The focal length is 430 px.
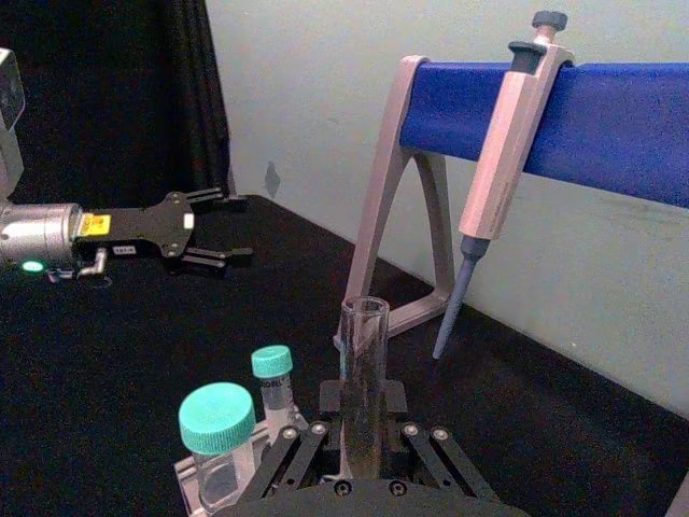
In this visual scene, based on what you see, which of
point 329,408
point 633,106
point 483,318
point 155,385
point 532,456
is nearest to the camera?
point 329,408

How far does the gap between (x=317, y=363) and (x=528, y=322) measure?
0.747ft

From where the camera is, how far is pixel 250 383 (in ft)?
1.28

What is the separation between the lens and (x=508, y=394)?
371 millimetres

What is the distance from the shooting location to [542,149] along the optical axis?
26.3cm

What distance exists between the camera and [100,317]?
1.636 feet

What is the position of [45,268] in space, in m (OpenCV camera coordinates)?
(-0.257, 0.009, 0.364)

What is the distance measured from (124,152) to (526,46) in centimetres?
89.9

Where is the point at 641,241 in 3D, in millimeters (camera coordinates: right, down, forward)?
(244, -14, 343)

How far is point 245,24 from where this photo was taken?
2.543 ft

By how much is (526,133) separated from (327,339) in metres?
0.28

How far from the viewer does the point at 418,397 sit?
371 millimetres

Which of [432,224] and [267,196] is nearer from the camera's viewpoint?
[432,224]

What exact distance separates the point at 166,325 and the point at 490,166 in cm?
38.9

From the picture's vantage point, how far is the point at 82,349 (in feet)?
1.45

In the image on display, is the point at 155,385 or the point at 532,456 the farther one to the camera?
the point at 155,385

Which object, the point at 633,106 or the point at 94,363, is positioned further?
the point at 94,363

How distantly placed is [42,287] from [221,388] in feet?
1.64

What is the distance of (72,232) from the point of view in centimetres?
36.0

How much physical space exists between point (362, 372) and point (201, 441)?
92 mm

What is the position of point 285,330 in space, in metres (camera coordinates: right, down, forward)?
(-0.062, 0.078, 0.466)

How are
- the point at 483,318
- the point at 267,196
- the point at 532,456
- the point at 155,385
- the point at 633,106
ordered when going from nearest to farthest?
the point at 633,106, the point at 532,456, the point at 155,385, the point at 483,318, the point at 267,196

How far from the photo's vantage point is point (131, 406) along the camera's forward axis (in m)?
0.37
